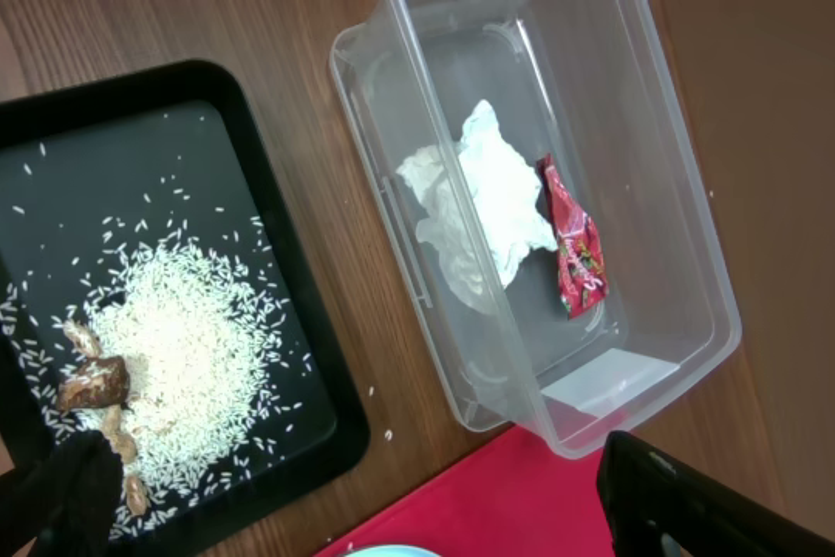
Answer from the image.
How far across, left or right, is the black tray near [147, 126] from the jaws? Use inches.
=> 5.4 in left.
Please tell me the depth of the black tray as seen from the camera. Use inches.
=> 12.6 in.
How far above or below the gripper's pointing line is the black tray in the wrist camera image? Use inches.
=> 0.8 in up.
